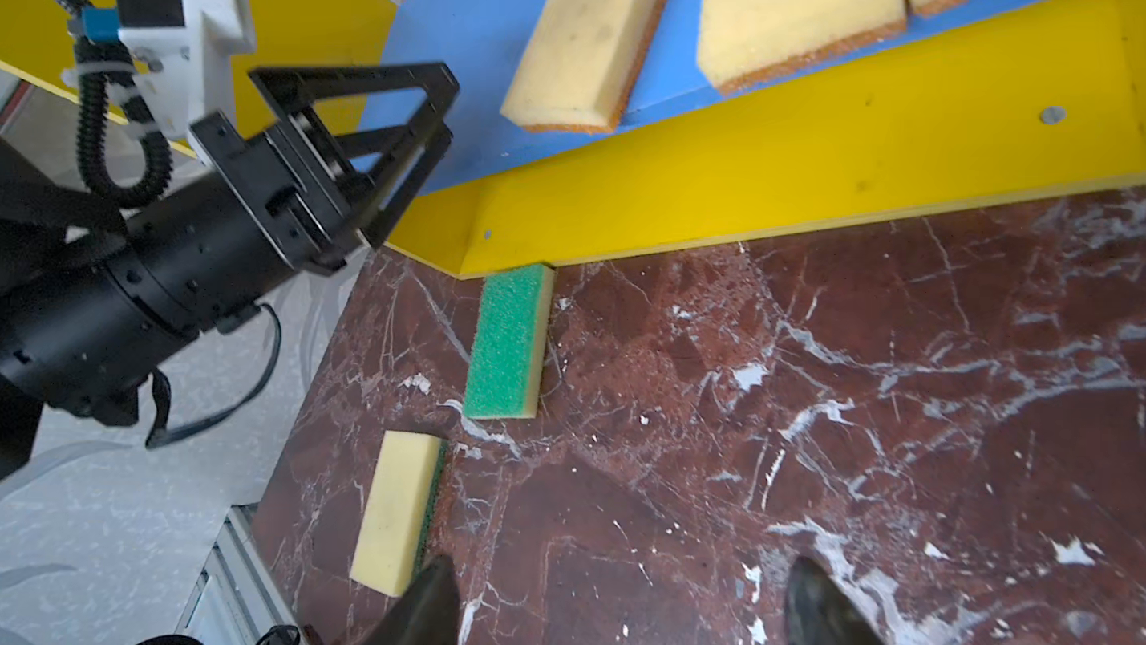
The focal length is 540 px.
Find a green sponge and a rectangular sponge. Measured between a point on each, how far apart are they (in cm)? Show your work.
Green sponge: at (513, 308), depth: about 45.2 cm
Rectangular sponge: at (406, 478), depth: about 46.0 cm
Offset across the image: about 16.4 cm
Depth offset = 46.0 - 45.2 = 0.8 cm
Straight-line distance = sqrt(offset across the image^2 + depth offset^2) = sqrt(16.4^2 + 0.8^2) = 16.4 cm
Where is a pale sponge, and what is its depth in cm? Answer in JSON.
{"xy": [593, 34], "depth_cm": 25.2}
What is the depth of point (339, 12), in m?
0.457
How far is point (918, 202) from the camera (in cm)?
29.0
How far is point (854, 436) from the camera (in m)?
0.282
